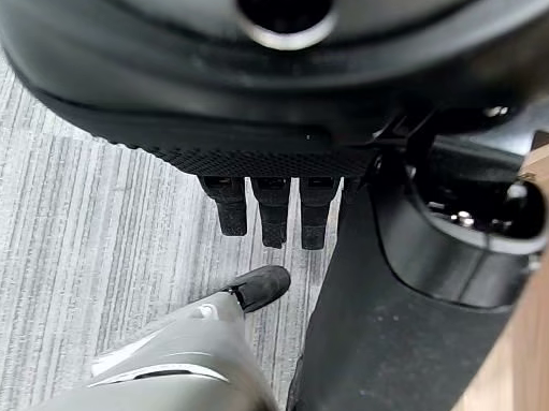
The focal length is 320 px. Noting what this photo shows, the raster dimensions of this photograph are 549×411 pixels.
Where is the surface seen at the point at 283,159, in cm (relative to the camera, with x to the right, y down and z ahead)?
(0.2, -1.1, 8.1)

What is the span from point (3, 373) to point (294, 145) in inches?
25.24

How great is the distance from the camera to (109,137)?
0.07 metres

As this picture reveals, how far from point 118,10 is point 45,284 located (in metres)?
0.61

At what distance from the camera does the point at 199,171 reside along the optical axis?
9.7cm

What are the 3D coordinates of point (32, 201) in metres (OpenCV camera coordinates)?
(-0.383, -0.005, 0.560)

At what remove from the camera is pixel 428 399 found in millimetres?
56

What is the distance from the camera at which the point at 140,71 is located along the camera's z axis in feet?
0.17

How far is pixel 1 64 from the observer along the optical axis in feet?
2.00

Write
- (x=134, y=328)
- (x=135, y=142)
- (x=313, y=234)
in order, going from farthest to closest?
1. (x=134, y=328)
2. (x=313, y=234)
3. (x=135, y=142)

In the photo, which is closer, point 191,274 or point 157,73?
point 157,73

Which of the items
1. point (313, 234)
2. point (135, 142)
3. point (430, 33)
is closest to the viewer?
point (430, 33)

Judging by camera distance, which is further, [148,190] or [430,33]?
[148,190]

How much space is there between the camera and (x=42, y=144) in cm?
58.4

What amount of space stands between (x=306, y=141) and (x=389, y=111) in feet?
0.05

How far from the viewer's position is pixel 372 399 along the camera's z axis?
0.197 feet

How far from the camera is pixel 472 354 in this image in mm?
50

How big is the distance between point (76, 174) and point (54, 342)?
10.56 inches

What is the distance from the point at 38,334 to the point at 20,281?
0.09m

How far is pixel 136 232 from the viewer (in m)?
0.56

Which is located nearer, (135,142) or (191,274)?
(135,142)

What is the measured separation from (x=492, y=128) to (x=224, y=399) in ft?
0.29

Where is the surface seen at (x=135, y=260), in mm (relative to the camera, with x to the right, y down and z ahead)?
(-226, 92, 554)
